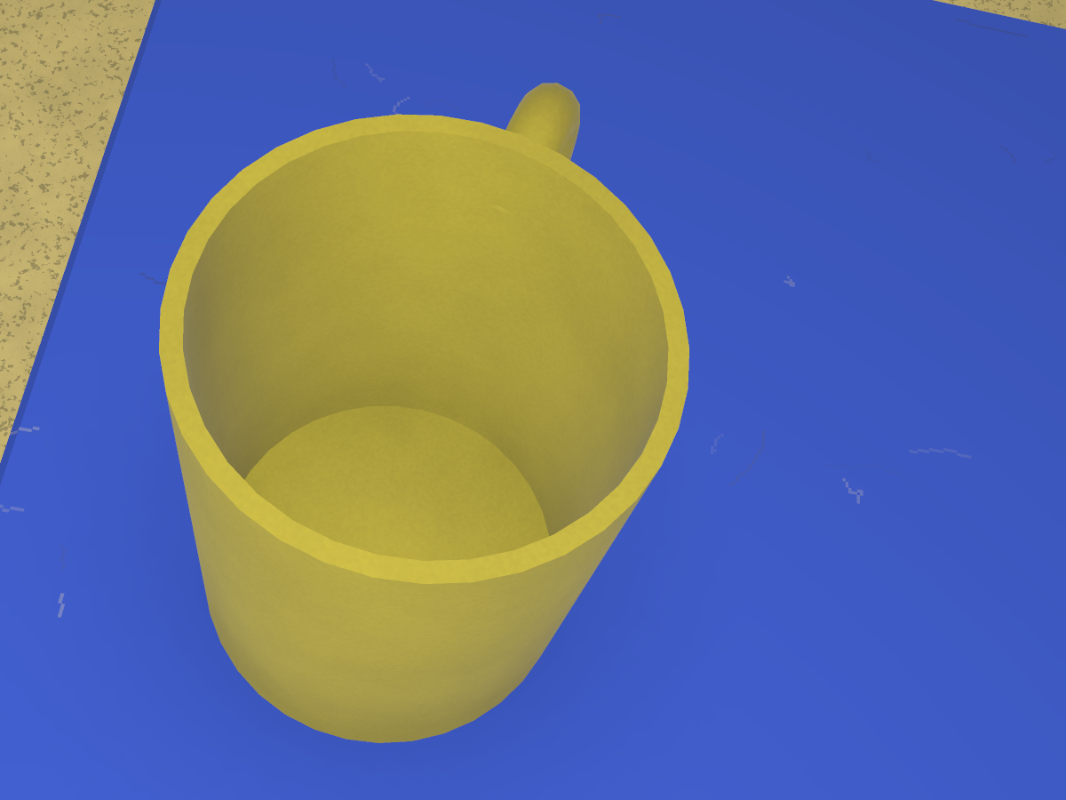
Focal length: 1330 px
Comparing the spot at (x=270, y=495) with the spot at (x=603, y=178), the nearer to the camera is the spot at (x=270, y=495).
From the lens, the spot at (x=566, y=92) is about 22.3 centimetres away.
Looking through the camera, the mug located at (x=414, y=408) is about 27.8 centimetres away.
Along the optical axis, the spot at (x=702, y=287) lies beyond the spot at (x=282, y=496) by 4.2 centimetres.
